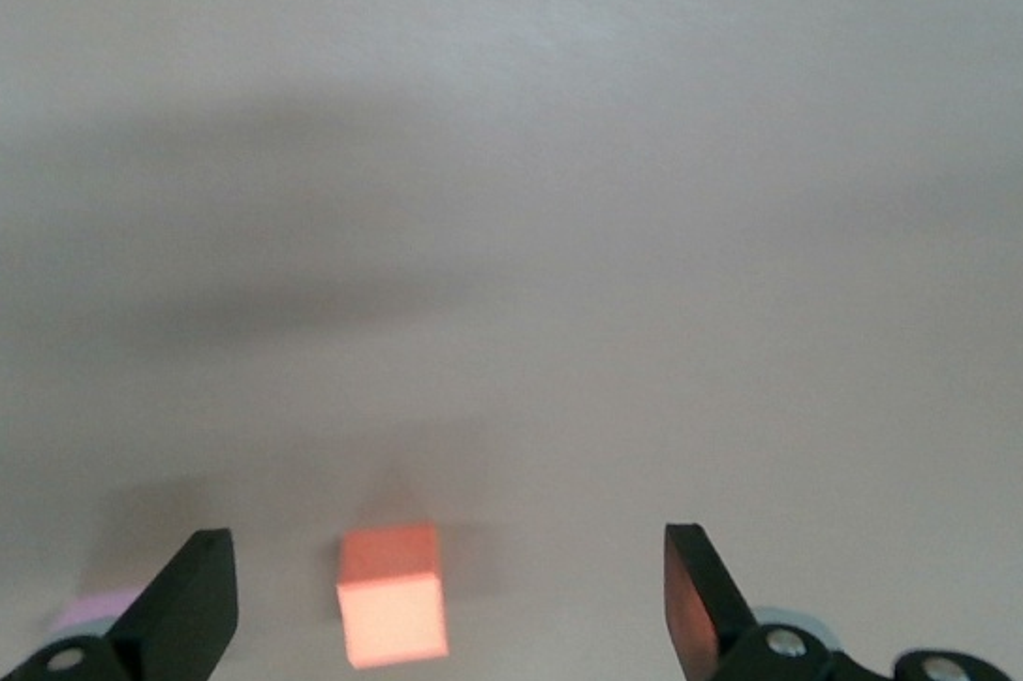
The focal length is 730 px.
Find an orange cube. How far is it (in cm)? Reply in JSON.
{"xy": [390, 595], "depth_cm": 45.3}
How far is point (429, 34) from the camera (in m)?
0.423
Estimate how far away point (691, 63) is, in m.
0.447
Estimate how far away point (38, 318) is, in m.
0.437
